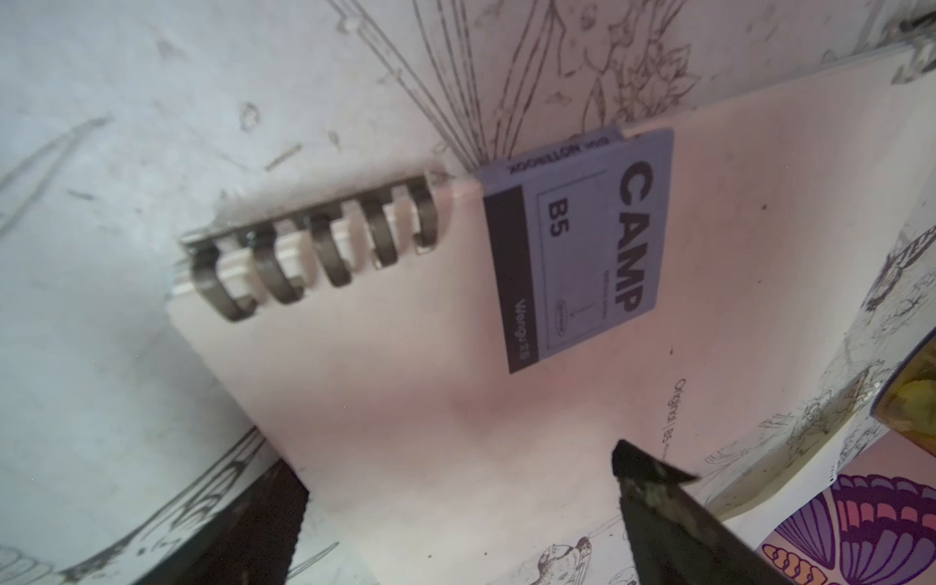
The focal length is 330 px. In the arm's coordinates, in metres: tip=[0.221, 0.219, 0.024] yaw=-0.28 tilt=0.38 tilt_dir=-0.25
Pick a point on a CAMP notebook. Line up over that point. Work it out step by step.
CAMP notebook: at (455, 380)
Spot straight below the gripper: (449, 443)
Gap right in the image ~ 0.002 m
Gap up in the image ~ 0.023 m
Image right, in the arm's axes = (cos(yaw), sin(yaw)) = (cos(-0.28), sin(-0.28)) = (0.961, -0.276)
Image up, in the arm's axes = (-sin(yaw), cos(yaw)) = (0.276, 0.961)
Move = gap right * image right + gap up * image up = 0.002 * (0.961, -0.276) + 0.023 * (0.276, 0.961) = (0.008, 0.022) m
New position = tip + move = (0.221, 0.219) + (0.008, 0.022) = (0.229, 0.241) m
Length of the move = sqrt(0.008**2 + 0.022**2) = 0.023 m
Lined up before moving (within 0.02 m)? 0.023 >= 0.02, so no
